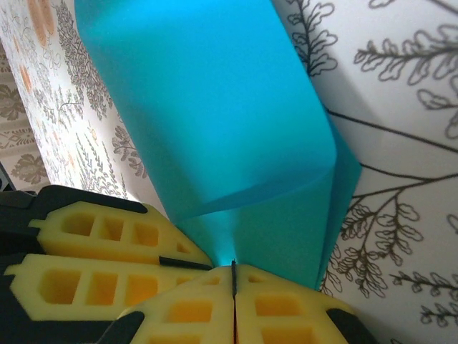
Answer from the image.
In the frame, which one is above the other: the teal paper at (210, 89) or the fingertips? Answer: the teal paper at (210, 89)
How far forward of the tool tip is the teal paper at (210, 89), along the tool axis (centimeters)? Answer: 1
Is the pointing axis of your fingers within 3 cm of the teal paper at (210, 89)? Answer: no
